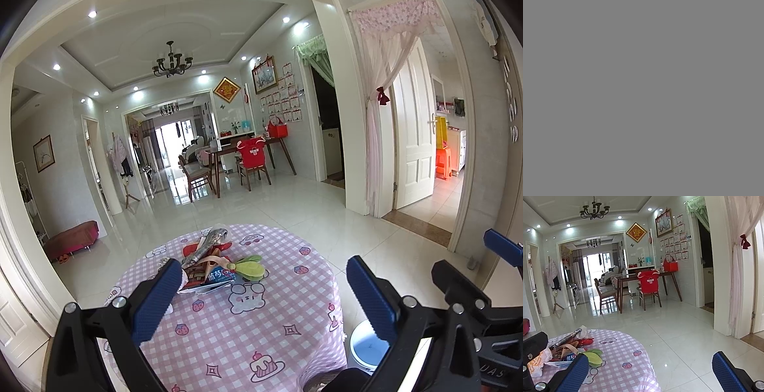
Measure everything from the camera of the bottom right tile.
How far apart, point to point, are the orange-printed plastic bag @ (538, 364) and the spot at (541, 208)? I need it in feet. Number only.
11.6

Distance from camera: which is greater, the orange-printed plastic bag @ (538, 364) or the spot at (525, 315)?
spot at (525, 315)

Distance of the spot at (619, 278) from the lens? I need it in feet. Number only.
10.8

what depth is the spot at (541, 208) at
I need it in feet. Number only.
8.0

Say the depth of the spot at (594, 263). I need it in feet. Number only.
17.5

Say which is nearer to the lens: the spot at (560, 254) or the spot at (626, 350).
spot at (626, 350)

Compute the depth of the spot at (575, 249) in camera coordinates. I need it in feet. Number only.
16.6

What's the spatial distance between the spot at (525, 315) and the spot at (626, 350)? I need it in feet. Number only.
10.7

